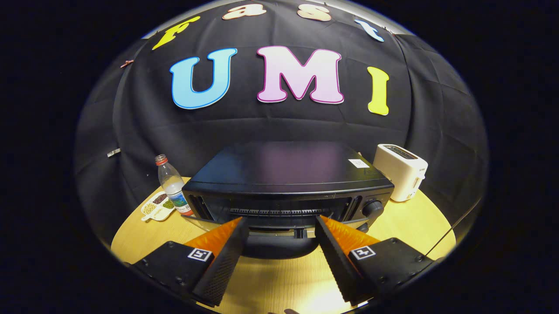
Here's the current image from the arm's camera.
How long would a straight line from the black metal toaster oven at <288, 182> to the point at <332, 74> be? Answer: 56.7 cm
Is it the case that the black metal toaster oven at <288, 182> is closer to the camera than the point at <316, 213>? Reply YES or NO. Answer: YES
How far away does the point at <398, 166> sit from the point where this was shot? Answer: 33.4 cm
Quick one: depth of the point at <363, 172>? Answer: 20.4 cm
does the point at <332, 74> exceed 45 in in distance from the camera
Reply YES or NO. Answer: NO
